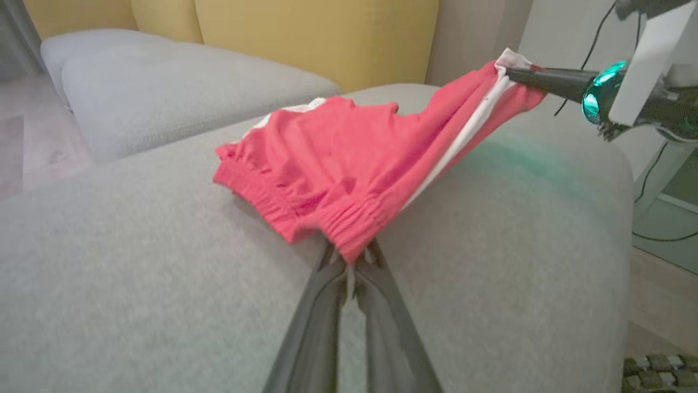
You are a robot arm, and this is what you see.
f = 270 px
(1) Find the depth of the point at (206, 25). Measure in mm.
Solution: about 1238 mm
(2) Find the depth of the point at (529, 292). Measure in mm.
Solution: about 177 mm
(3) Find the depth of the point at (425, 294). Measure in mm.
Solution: about 167 mm
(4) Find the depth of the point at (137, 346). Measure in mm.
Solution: about 134 mm
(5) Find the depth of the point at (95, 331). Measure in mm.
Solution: about 139 mm
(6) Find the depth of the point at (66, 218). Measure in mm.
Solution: about 216 mm
